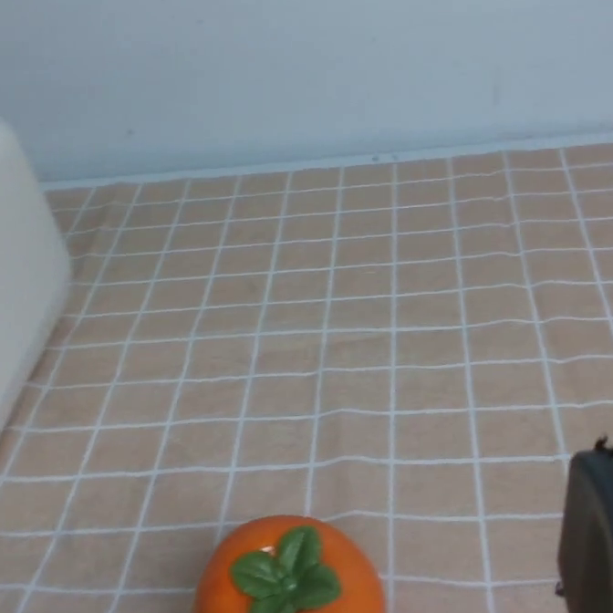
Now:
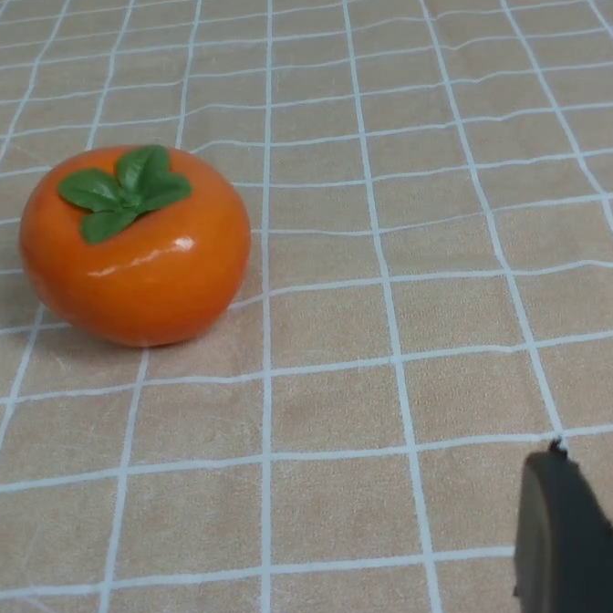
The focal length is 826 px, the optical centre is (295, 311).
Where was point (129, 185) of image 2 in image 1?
[288, 567]
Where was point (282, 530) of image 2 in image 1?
out of view
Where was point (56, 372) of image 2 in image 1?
out of view
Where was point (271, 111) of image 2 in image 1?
[394, 419]
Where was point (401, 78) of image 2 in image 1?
[514, 395]
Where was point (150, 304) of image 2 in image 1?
out of view
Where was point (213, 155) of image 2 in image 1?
[346, 473]
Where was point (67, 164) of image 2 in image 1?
[235, 538]
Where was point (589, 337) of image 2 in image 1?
out of view
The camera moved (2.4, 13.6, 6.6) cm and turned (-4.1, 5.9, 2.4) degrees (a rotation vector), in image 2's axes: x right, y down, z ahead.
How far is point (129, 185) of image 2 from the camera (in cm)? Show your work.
In image 1: (288, 567)
Lens distortion: small
With the camera's turn undone = (288, 567) rotated by (4.1, -5.9, -2.4) degrees = (213, 507)
Parallax in y = 507 - 185 = 322 px
Pixels from centre = 507 - 311 = 196 px
Depth = (focal length * move down - pixels from centre * move ahead) / parallax = (826 * 13.6 - 196 * 6.6) / 322 = (11233.6 - 1293.6) / 322 = 9940 / 322 = 30.9 cm
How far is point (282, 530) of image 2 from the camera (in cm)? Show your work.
In image 1: out of view, so can't triangulate
Depth by eye ≈ 25.3 cm
